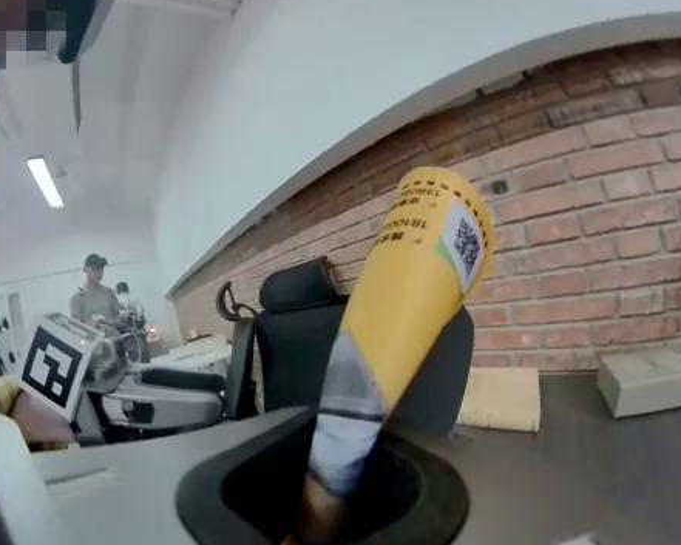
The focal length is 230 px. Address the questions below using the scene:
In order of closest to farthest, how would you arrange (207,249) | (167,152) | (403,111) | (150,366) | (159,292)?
(150,366), (403,111), (207,249), (167,152), (159,292)

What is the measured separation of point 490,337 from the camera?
0.514 metres

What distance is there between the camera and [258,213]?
0.991 meters

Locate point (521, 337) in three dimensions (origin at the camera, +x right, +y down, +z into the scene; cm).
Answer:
(43.0, 14.5, 46.4)

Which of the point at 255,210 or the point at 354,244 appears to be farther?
the point at 255,210

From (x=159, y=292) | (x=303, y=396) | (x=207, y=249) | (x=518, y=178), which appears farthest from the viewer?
(x=159, y=292)

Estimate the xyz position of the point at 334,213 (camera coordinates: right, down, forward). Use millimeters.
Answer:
(-21, -206, 813)

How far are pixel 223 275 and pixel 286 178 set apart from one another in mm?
1111

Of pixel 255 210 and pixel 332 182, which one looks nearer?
pixel 332 182

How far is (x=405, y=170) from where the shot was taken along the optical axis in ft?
2.038

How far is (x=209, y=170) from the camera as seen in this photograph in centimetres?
121.0

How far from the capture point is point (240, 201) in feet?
3.240

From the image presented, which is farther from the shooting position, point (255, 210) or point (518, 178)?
point (255, 210)

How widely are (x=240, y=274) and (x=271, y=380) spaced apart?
30.40 inches

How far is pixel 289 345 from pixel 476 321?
624 mm

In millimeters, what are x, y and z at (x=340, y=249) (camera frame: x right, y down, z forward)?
(0, -81, 814)

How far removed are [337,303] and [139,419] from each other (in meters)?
0.657

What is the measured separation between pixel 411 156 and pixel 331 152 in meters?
0.222

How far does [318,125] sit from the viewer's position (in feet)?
2.056

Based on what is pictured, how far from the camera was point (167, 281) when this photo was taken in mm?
2682

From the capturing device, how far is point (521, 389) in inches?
13.61

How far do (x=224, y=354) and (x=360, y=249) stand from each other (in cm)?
113.6

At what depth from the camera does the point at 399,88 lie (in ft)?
1.487
